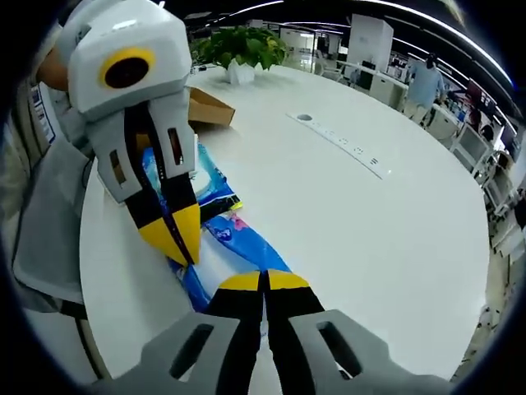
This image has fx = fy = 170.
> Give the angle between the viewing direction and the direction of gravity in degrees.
38
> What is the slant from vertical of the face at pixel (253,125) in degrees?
90
